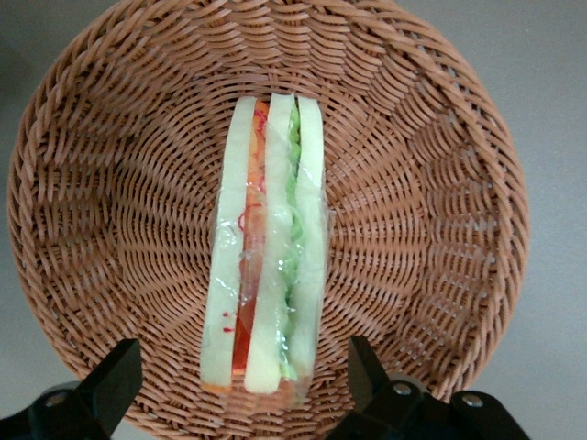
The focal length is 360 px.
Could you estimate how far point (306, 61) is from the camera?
0.205 m

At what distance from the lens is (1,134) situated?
254mm

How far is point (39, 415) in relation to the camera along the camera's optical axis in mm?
96

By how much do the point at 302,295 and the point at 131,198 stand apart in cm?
15.4

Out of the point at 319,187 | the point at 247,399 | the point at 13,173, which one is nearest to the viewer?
the point at 319,187

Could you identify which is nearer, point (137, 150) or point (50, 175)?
point (50, 175)

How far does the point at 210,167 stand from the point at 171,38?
0.076 metres

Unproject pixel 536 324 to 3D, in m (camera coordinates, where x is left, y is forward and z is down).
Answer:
(-0.174, 0.257, 0.072)

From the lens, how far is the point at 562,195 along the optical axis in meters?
0.234

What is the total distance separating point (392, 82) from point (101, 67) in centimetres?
15.5

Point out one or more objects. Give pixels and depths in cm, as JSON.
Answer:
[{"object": "sandwich", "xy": [266, 266], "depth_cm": 15.1}, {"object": "round reddish-brown wicker basket", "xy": [430, 229], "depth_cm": 22.9}]

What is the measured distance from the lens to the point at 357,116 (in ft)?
0.708

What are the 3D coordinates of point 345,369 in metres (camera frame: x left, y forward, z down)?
(-0.036, 0.259, 0.106)

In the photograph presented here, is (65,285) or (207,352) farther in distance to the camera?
(65,285)

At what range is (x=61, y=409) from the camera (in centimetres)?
10.0

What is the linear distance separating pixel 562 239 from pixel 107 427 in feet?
0.918

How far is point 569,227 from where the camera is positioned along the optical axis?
238 mm

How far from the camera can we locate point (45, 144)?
0.201 m
